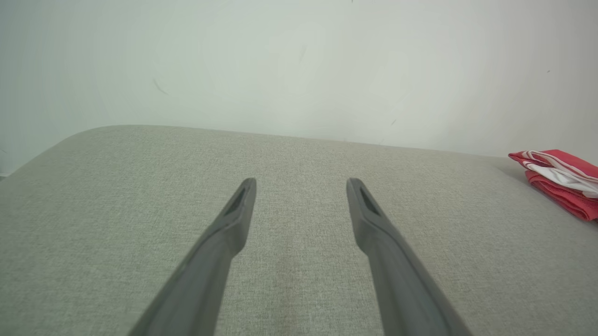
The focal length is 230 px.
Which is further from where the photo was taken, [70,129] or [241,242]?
[70,129]

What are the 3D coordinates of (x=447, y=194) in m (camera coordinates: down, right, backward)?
(0.045, 0.200, -0.295)

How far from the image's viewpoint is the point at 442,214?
0.851 feet

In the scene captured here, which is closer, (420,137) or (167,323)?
(167,323)

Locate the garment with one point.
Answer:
[560,179]

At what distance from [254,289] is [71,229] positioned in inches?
6.72

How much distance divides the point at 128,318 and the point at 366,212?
0.171 meters

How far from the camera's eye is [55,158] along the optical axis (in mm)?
278

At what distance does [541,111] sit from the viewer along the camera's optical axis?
59.9 centimetres

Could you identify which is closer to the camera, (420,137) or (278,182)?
(278,182)

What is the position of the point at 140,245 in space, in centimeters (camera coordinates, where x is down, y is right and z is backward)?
(7.0, -12.8, -18.4)

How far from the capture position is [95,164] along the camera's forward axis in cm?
27.1

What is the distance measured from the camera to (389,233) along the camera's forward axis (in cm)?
7.1

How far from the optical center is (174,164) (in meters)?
0.280

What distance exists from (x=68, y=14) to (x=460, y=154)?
819 millimetres

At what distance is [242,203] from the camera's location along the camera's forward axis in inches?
3.43

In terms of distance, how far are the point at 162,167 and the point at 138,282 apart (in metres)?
0.146

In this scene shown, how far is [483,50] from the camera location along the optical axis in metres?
0.503
